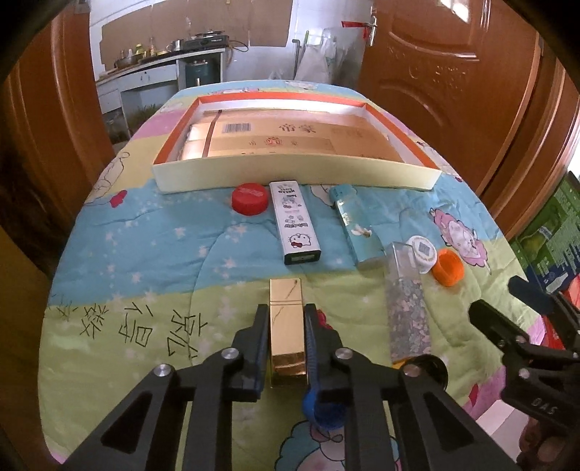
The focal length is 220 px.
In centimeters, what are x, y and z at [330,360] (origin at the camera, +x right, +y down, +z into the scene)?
(1.6, 4.1, 7.7)

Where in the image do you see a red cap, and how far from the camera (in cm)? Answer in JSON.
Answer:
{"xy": [250, 198], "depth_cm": 16.9}

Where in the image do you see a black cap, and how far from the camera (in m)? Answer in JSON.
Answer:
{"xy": [431, 366], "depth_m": 0.092}

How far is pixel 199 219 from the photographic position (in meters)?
0.165

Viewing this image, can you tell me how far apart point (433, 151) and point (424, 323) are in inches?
14.27

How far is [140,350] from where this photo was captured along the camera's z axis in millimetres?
102

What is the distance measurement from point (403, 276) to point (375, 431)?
0.107 meters

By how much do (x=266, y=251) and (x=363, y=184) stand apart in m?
0.126

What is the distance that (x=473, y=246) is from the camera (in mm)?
181

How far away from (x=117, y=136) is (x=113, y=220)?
2039 mm

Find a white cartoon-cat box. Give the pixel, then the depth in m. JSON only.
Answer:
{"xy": [295, 225], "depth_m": 0.157}

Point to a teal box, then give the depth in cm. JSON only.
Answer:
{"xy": [357, 226], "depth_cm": 16.2}

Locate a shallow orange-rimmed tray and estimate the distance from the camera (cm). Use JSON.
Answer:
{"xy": [290, 174], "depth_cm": 18.8}

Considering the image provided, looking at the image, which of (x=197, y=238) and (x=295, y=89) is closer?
(x=197, y=238)

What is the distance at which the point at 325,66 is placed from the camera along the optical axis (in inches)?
40.71

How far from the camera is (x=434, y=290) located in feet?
0.476

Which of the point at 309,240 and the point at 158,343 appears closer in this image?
the point at 158,343

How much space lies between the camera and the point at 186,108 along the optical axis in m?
0.334

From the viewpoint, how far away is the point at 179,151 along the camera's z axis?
21.6cm

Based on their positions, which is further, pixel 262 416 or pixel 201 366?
pixel 262 416

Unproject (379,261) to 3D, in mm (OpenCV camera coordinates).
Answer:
(65, 6, 149)

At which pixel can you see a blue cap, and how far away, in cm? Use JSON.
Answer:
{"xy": [323, 409], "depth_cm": 8.1}

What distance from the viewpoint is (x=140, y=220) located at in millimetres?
158
